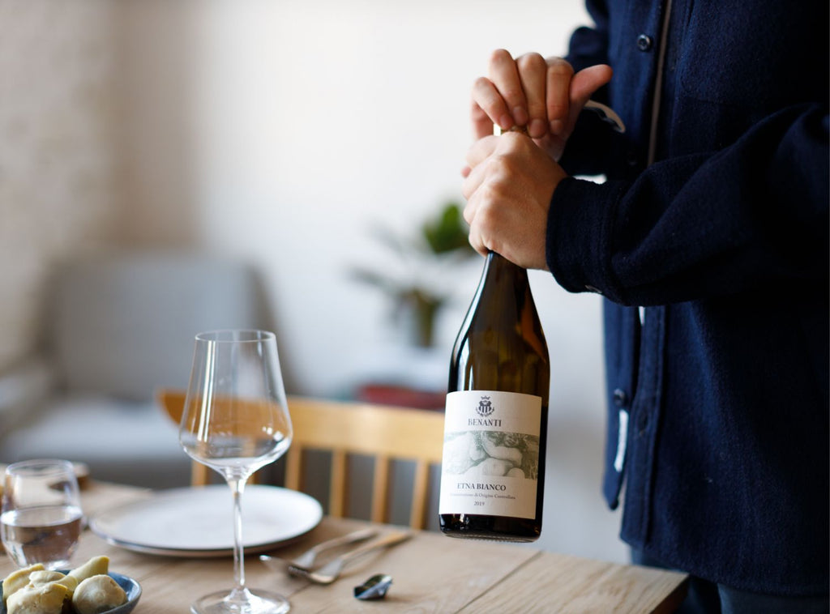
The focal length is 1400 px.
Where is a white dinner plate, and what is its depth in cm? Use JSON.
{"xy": [207, 520], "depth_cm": 150.2}
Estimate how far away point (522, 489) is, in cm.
121.8
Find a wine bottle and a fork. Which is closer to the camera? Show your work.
Wine bottle: at (495, 414), depth ≈ 120.9 cm
Fork: at (347, 557), depth ≈ 140.8 cm
Comparison: 120.9 < 140.8
Closer: wine bottle
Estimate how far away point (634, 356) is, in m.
1.394
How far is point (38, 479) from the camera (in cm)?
136.3
